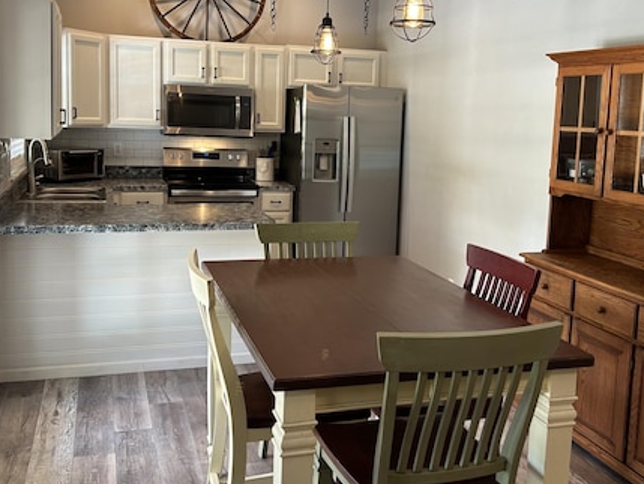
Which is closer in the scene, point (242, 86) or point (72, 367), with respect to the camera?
point (72, 367)

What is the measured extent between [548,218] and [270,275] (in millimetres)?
1533

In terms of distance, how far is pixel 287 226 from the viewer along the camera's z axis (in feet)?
10.7

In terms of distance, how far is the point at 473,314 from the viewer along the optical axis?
2433mm

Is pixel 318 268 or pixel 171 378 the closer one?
pixel 318 268

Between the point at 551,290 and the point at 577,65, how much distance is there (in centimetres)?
105

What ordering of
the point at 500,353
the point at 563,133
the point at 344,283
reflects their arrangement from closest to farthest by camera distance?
1. the point at 500,353
2. the point at 344,283
3. the point at 563,133

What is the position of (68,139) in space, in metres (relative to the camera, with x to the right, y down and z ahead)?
(-2.11, -0.86, 6.05)

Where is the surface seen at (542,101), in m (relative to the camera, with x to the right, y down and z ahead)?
(1.25, -0.79, 4.07)

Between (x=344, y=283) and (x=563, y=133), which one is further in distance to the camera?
(x=563, y=133)

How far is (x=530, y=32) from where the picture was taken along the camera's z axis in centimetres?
418

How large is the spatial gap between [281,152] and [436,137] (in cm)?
165

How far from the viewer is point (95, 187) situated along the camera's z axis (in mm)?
5360

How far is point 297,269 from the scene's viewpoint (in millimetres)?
2987

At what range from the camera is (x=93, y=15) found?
5.92m

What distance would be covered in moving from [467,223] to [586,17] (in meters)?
1.68

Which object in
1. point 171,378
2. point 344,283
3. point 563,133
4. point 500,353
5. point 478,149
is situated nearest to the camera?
point 500,353

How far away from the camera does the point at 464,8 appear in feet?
16.3

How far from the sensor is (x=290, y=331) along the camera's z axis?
2174 millimetres

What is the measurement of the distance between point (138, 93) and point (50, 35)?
222 centimetres

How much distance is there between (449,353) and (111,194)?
4421 mm

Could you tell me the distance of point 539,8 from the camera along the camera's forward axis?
13.4ft

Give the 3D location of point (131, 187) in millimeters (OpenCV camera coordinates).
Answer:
(-1521, -439, 5819)
